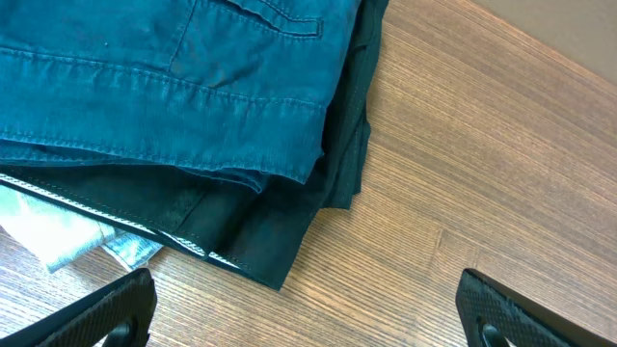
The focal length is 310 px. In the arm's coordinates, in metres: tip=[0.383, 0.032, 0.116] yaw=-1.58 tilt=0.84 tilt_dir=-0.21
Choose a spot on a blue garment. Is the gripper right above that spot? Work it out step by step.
Blue garment: at (183, 83)
Where the gripper would land: (272, 288)
Error right in the image ≈ -0.053 m
Error up in the image ≈ 0.089 m
Image right, in the arm's axes = (cos(yaw), sin(yaw)) = (cos(-1.58), sin(-1.58)) = (-0.009, -1.000)
Image up, in the arm's axes = (-sin(yaw), cos(yaw)) = (1.000, -0.009)
Move = error right * image right + error up * image up = -0.053 * (-0.009, -1.000) + 0.089 * (1.000, -0.009) = (0.089, 0.052) m
Goal = tip + move = (0.383, 0.032) + (0.089, 0.052) = (0.472, 0.084) m
Length of the move = sqrt(0.089^2 + 0.052^2) = 0.103 m
Lined up (within 0.02 m)? 0.103 >= 0.02, so no
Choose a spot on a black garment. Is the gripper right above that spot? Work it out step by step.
Black garment: at (243, 225)
Where the gripper would land: (272, 288)
Error right in the image ≈ -0.019 m
Error up in the image ≈ 0.033 m
Image right, in the arm's axes = (cos(yaw), sin(yaw)) = (cos(-1.58), sin(-1.58)) = (-0.009, -1.000)
Image up, in the arm's axes = (-sin(yaw), cos(yaw)) = (1.000, -0.009)
Move = error right * image right + error up * image up = -0.019 * (-0.009, -1.000) + 0.033 * (1.000, -0.009) = (0.033, 0.019) m
Goal = tip + move = (0.383, 0.032) + (0.033, 0.019) = (0.416, 0.051) m
Length of the move = sqrt(0.033^2 + 0.019^2) = 0.038 m
Lined up (within 0.02 m)? 0.038 >= 0.02, so no
